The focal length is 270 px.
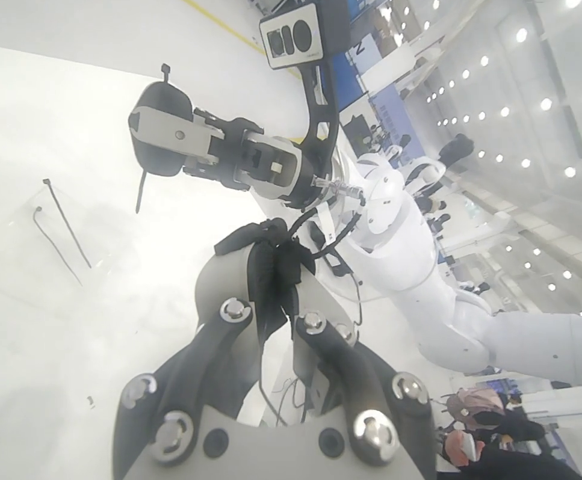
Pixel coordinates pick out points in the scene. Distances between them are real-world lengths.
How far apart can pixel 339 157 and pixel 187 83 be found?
213.2 cm

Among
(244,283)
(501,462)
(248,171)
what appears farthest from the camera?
(501,462)

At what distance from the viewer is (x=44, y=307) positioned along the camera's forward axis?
24.7 cm

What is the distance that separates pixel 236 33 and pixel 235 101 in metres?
1.490

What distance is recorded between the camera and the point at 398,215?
1.086ft

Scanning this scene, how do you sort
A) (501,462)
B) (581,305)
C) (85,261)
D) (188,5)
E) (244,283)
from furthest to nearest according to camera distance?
(581,305) → (188,5) → (501,462) → (85,261) → (244,283)

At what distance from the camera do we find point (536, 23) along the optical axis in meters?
4.878

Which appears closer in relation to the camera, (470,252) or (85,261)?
(85,261)

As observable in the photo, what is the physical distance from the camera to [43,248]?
26.8 cm

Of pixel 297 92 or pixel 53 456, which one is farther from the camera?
pixel 297 92

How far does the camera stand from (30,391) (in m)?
0.213

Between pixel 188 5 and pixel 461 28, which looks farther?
pixel 461 28

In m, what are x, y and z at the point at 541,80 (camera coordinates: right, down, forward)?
(4.445, -2.810, 5.125)

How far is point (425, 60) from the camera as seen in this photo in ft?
19.521

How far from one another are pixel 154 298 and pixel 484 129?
7.525 metres

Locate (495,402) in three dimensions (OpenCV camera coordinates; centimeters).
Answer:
(231.7, 186.8, 308.0)

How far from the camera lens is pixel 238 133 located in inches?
7.30

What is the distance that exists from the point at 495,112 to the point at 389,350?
5668mm

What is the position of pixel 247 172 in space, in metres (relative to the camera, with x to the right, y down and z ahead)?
(-0.033, -0.049, 0.199)

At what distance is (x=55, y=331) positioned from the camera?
0.805 feet

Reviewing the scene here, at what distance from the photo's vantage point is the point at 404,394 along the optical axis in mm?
69

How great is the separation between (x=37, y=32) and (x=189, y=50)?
1290mm

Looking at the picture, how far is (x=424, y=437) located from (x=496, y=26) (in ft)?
25.535
